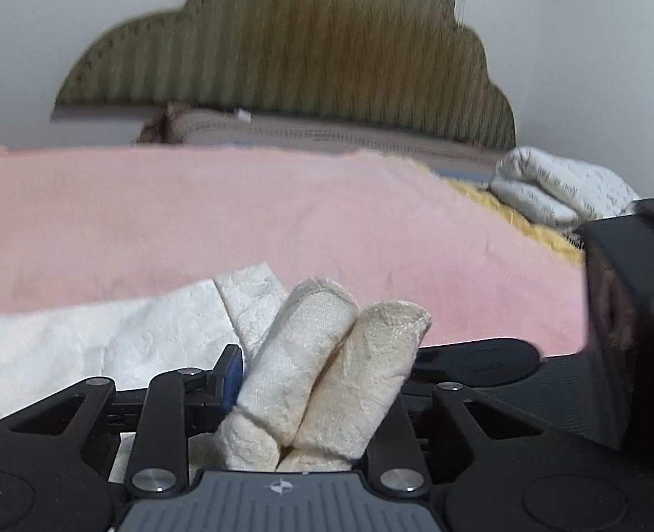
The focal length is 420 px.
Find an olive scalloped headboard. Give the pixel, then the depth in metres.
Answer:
[285, 47], 1.282 metres

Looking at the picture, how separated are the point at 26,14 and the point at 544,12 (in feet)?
7.244

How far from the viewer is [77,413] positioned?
0.072 m

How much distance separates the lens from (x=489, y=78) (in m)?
1.724

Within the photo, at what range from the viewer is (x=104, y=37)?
1.021 m

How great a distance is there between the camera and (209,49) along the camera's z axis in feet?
3.872

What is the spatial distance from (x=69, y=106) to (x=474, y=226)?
3.946 ft

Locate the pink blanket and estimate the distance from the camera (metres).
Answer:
[172,218], 0.430 metres

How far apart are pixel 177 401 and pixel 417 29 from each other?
1711 mm

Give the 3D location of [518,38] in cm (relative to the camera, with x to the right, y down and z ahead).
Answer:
(95.0, -108.1, 170.0)

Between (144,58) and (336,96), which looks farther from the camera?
(336,96)

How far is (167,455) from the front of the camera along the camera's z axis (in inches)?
2.55

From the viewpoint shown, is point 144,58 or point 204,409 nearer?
point 204,409

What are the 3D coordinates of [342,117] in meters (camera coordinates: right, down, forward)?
(0.063, -0.539, 1.495)

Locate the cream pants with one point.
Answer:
[1,365]

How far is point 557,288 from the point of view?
49.9cm

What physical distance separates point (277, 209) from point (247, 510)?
0.456 metres

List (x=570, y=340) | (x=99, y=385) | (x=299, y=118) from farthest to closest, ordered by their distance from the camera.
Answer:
(x=299, y=118) → (x=570, y=340) → (x=99, y=385)

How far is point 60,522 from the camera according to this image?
0.147ft

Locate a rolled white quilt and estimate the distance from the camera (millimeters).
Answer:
[552,184], 881 millimeters

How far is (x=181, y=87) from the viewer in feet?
3.927
